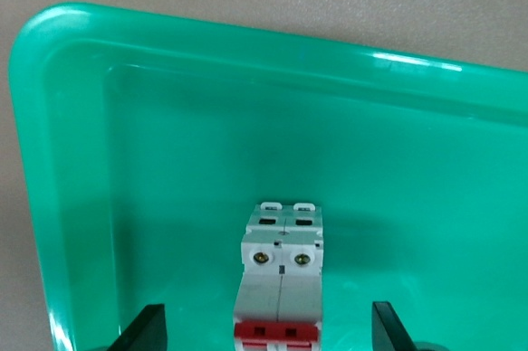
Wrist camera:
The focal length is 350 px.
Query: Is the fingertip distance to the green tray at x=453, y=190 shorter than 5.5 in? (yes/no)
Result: yes
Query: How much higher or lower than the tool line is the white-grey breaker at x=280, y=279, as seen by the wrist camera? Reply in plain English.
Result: For the arm to point straight at the white-grey breaker at x=280, y=279, its up/down shift in the gripper's own frame is 0.7 in up.
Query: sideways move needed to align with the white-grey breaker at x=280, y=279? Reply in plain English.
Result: Laterally, the white-grey breaker at x=280, y=279 lies away from the gripper tips by 0.2 in right.
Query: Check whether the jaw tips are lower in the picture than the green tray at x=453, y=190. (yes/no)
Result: Yes.
